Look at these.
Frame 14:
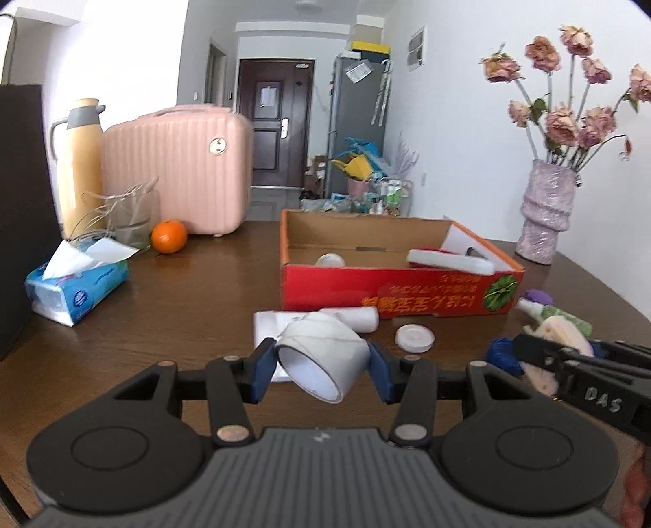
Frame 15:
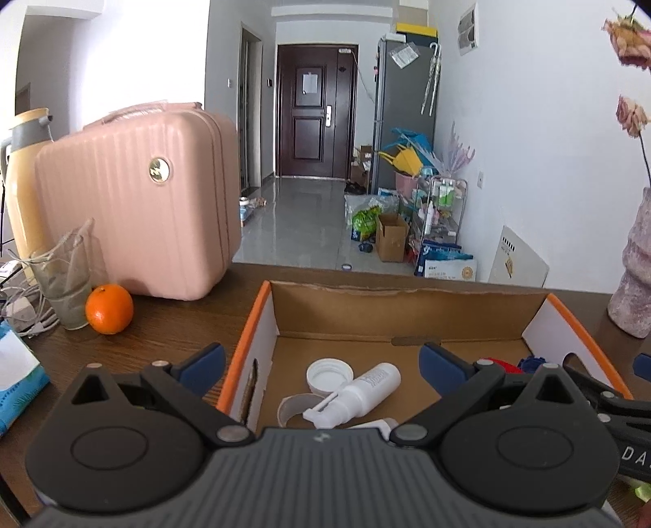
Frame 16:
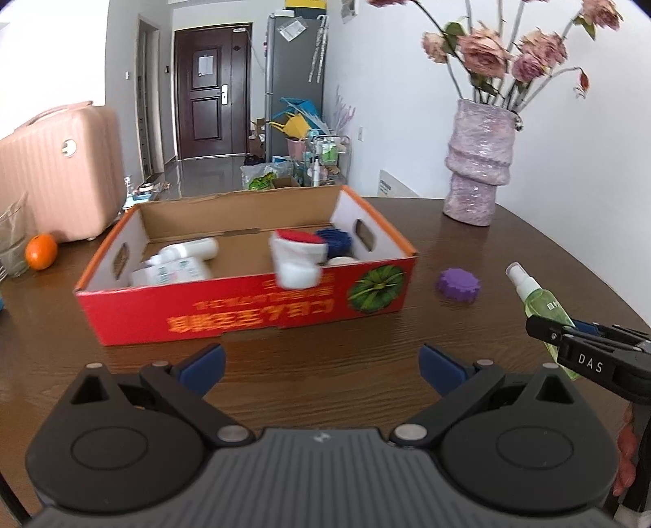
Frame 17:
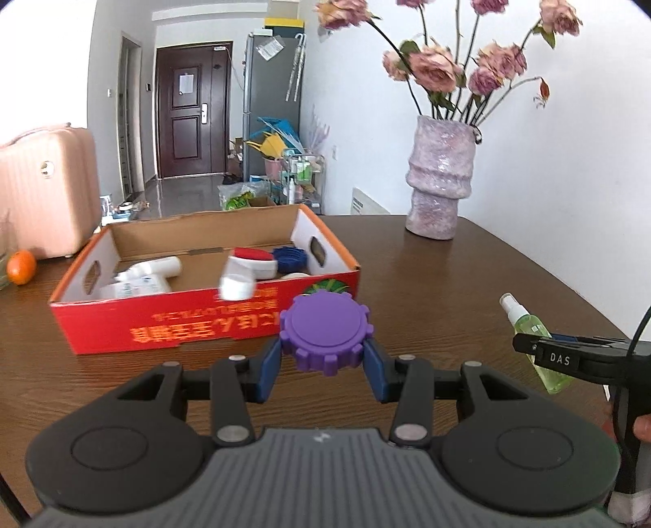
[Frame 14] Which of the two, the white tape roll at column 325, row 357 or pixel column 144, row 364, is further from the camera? pixel column 144, row 364
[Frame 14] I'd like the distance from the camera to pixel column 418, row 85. Estimated at 191.1 centimetres.
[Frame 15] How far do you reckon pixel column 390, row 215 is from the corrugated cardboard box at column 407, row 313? Just about 212.5 centimetres.
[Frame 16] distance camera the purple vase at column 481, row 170 It's 48.2 centimetres away.
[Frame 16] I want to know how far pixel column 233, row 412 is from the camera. Maybe 21.2 centimetres.
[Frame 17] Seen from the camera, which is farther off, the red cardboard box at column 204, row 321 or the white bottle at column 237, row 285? It would be the red cardboard box.
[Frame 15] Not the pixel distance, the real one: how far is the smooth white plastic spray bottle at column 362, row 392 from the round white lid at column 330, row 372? They're about 5.5 centimetres apart.
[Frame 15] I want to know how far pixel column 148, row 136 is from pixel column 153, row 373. 27.3 centimetres
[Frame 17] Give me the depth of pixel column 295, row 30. The depth is 233.8 centimetres.
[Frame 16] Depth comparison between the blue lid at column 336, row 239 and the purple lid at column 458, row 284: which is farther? I think the blue lid.
